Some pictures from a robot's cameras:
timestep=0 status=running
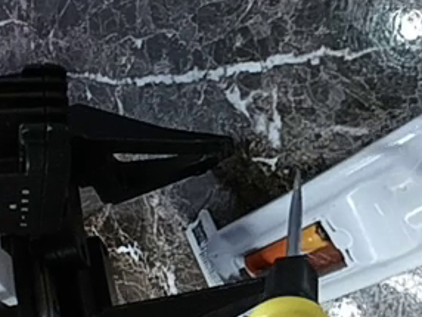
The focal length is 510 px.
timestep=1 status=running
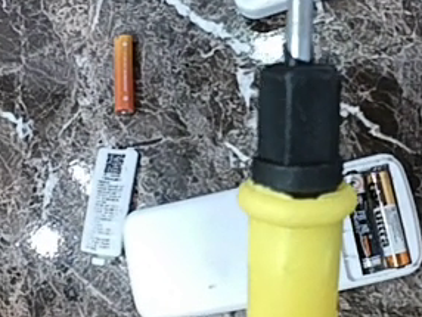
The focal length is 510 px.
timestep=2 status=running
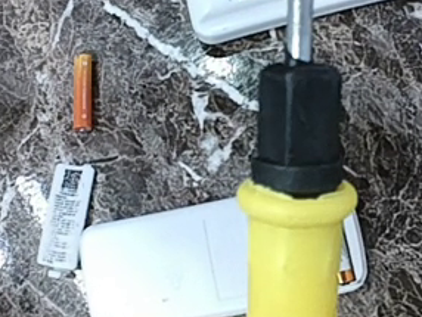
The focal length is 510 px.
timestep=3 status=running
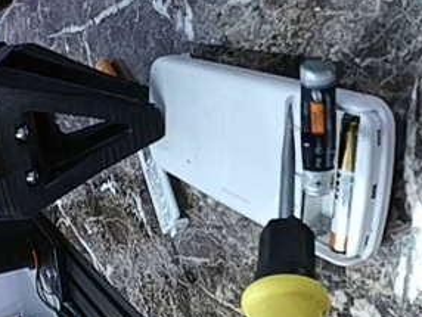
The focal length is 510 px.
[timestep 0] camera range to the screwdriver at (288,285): 11.3 centimeters
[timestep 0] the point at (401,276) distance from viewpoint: 19.0 centimeters
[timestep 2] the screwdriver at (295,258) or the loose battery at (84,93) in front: the screwdriver
